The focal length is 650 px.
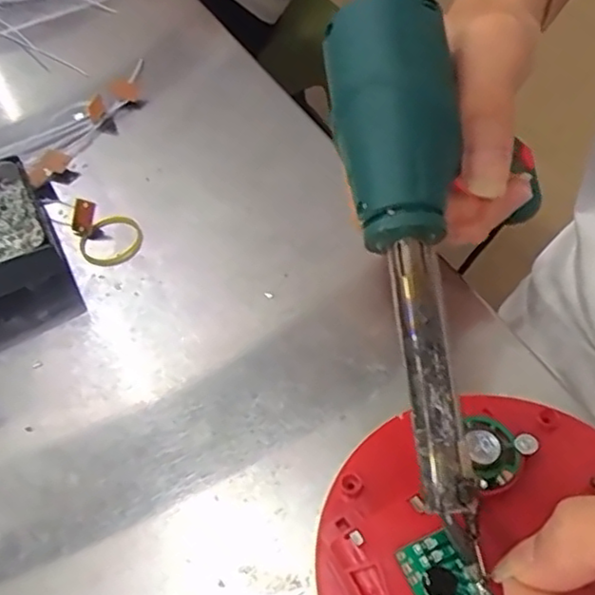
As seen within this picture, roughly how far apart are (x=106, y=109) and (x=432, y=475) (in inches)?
11.86

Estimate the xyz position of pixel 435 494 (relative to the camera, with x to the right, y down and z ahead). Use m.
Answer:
(0.040, 0.057, 0.191)

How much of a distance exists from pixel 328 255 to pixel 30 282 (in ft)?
0.504

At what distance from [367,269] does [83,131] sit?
18.6 centimetres

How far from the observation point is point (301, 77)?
94.1cm

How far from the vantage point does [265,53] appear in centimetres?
88.9

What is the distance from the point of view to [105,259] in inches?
12.72

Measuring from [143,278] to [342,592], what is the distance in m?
0.171

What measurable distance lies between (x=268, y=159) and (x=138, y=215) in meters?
0.077

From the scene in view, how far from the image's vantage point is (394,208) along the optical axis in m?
0.208

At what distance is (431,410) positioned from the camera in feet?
0.645

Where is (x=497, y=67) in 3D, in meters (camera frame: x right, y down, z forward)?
(0.072, -0.083, 0.237)

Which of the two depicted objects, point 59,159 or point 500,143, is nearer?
point 500,143

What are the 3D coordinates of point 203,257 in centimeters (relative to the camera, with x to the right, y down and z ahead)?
(-4.7, -2.0, 32.9)

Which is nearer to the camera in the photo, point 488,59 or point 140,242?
point 488,59

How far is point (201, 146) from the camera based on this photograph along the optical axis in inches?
14.65

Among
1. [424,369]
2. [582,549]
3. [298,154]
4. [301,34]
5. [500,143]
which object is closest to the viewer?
[582,549]

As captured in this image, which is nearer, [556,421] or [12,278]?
[556,421]

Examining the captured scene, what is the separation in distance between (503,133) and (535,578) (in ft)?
0.482

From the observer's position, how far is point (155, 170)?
1.183 ft

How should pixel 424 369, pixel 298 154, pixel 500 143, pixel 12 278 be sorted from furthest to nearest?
pixel 298 154 > pixel 12 278 > pixel 500 143 > pixel 424 369

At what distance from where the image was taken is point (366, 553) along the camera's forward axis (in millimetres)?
209

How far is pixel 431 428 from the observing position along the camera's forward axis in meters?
0.196
